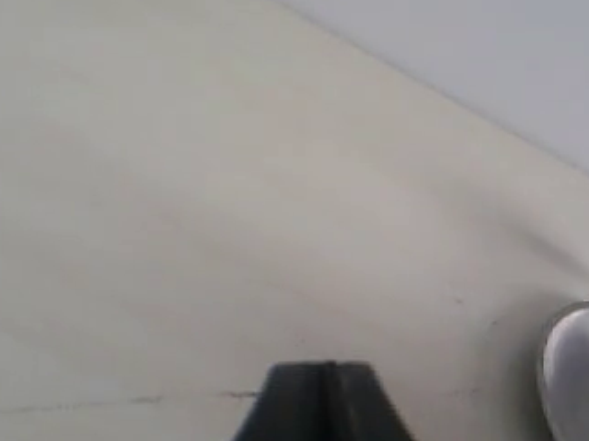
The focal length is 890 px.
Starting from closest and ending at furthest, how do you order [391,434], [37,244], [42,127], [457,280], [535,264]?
[391,434]
[37,244]
[42,127]
[457,280]
[535,264]

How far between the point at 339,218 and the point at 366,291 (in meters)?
0.05

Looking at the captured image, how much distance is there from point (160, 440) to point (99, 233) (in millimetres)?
105

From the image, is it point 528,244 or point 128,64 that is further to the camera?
point 528,244

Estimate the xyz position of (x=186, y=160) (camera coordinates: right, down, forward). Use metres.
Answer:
(-0.055, -0.031, 0.459)

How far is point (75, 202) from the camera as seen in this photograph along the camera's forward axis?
401 millimetres

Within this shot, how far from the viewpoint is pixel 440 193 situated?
0.55m

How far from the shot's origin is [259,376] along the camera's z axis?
37.0cm

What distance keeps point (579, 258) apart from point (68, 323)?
0.34 meters

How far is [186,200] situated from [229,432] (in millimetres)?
132

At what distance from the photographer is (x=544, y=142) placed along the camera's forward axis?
659 millimetres

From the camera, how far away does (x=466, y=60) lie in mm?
640

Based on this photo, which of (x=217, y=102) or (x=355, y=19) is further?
(x=355, y=19)

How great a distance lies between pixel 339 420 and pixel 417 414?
30.5 centimetres

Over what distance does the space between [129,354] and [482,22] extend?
38.4cm

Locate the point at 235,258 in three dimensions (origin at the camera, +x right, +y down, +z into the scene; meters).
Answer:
(-0.027, 0.018, 0.418)

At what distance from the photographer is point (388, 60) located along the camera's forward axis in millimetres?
656

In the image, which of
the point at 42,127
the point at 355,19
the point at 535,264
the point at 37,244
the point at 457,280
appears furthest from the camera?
the point at 355,19

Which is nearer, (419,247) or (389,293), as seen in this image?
(389,293)

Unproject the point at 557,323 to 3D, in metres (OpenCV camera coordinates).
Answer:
(0.136, 0.054, 0.463)

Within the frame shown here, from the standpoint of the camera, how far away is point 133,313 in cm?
36.6

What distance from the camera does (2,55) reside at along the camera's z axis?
45.9cm

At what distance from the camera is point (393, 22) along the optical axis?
2.094 feet
